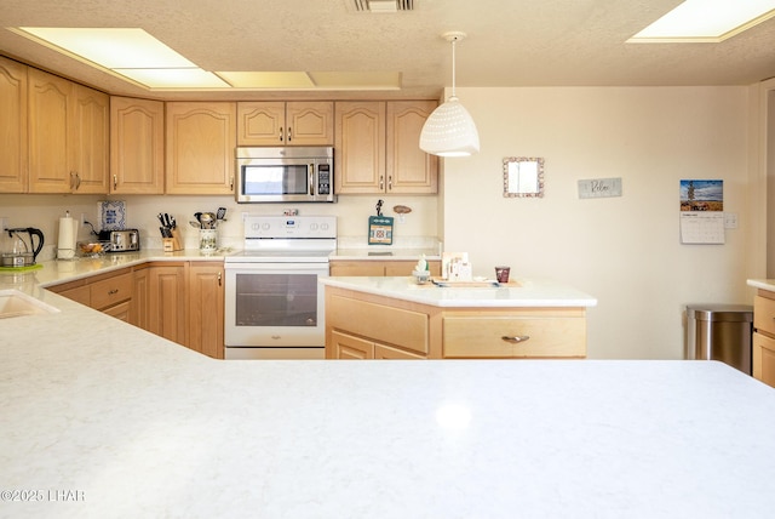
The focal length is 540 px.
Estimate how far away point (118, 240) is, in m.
4.50
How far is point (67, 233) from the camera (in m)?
3.91
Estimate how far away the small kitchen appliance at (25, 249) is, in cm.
347.1
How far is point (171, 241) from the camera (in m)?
4.58
